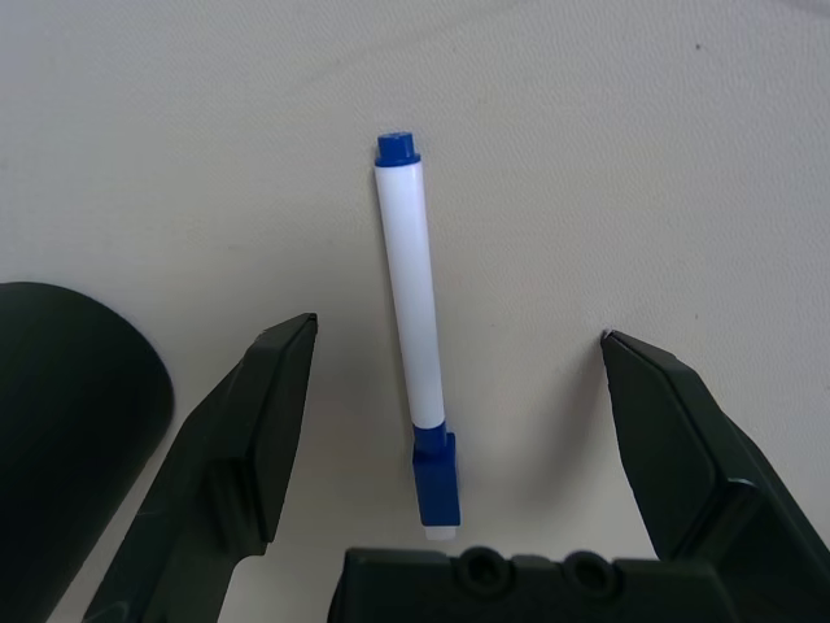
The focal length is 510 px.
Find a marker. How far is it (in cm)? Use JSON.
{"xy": [416, 304], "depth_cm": 12.7}
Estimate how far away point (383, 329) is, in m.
0.132
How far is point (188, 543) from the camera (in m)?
0.069
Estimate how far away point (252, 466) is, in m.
0.080
